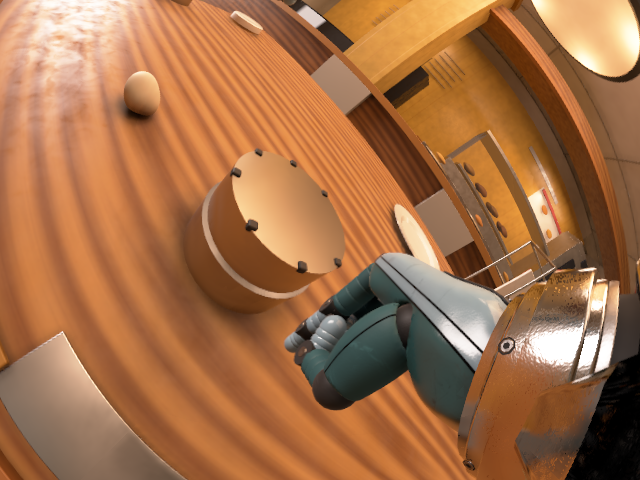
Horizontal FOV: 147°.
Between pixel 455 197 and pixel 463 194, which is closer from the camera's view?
pixel 455 197

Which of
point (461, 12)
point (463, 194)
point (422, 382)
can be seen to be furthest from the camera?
point (463, 194)

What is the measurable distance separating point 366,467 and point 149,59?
72.4 centimetres

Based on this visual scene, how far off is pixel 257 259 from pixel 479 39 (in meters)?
5.761

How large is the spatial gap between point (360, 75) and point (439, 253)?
120.9 cm

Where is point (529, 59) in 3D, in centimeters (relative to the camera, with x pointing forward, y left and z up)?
(142.6, -215.4, 185.5)

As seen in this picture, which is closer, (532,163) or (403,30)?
(403,30)

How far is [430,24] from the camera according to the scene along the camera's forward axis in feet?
5.129

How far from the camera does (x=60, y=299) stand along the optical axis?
0.110 m

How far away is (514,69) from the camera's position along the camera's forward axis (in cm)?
290.9

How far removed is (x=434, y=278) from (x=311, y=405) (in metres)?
0.230

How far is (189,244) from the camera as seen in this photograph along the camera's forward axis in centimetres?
21.0

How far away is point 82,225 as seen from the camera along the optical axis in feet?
0.479

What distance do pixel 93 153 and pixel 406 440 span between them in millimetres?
574

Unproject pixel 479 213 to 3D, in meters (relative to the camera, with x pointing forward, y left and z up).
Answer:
(2.441, -1.817, 0.302)

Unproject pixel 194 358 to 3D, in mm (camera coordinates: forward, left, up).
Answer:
(176, 105, -100)

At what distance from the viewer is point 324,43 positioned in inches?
53.99

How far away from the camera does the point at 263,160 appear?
0.724ft

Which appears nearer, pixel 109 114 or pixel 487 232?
pixel 109 114

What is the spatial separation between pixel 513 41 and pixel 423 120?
8.427 feet

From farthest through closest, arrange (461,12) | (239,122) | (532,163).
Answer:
1. (532,163)
2. (461,12)
3. (239,122)

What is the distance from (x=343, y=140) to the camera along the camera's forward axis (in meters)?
0.850

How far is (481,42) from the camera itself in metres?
3.033
